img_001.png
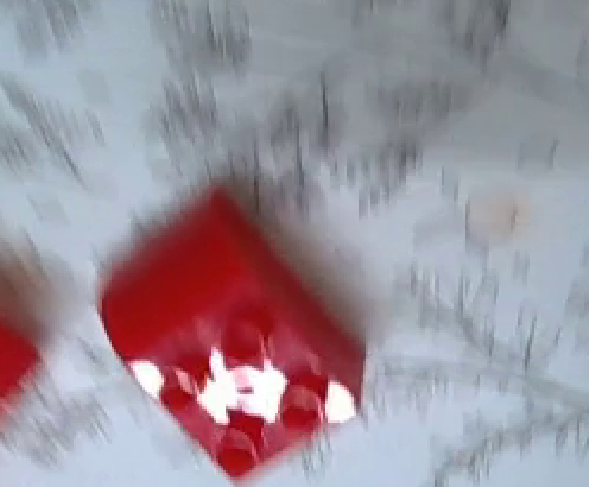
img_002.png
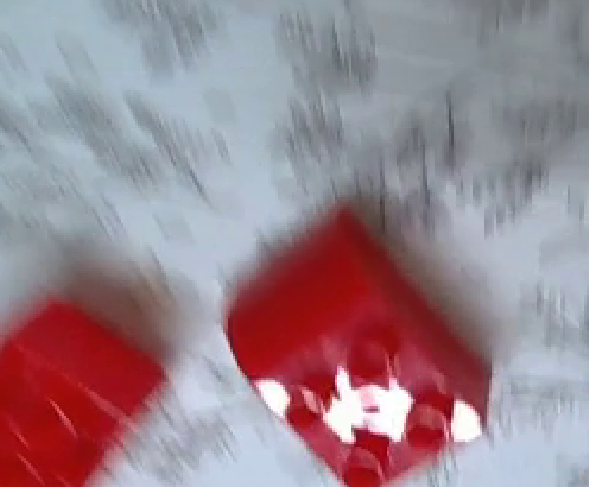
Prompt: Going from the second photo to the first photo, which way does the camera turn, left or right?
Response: right

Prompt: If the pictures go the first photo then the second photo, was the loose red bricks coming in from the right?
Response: no

